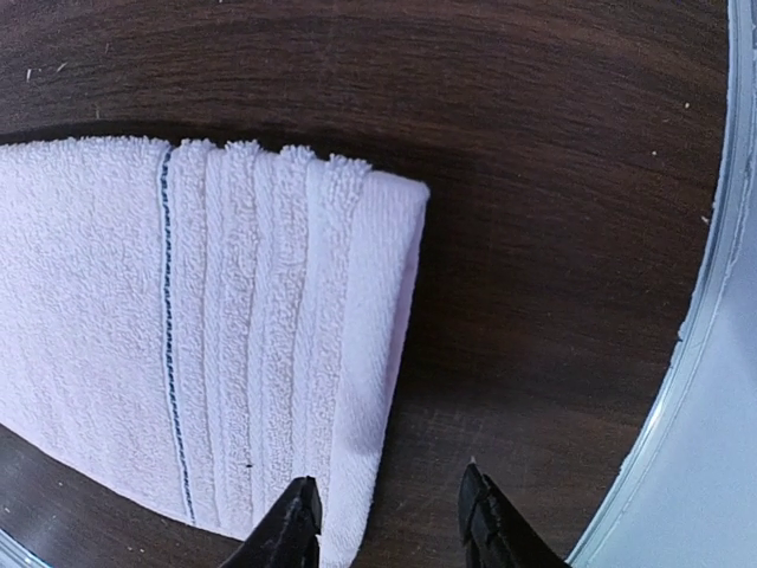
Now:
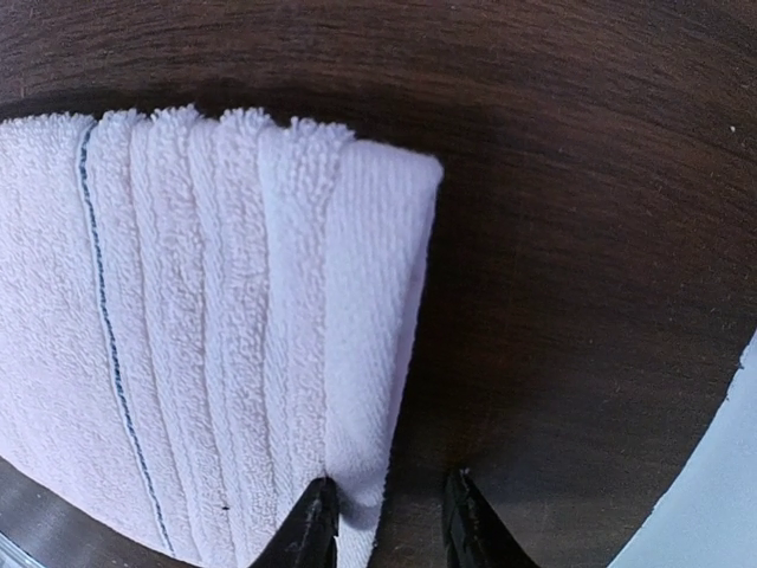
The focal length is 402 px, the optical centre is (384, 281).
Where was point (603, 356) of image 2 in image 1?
[560, 327]
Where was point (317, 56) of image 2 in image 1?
[351, 108]
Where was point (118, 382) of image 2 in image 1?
[169, 354]
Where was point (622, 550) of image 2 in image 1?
[598, 512]
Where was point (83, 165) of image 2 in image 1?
[164, 177]
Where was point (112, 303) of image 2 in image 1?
[176, 286]
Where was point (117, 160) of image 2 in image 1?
[195, 176]
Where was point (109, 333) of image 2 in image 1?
[167, 312]
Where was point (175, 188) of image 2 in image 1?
[242, 199]
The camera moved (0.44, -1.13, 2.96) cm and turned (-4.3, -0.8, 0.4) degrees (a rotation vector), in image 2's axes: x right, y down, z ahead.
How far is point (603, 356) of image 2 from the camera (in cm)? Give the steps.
In image 1: (560, 327)
Lens distortion: too large to triangulate
Estimated depth ≈ 7.5 cm
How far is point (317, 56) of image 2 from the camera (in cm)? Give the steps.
In image 1: (351, 108)
Lens distortion: too large to triangulate
Estimated depth ≈ 6.3 cm
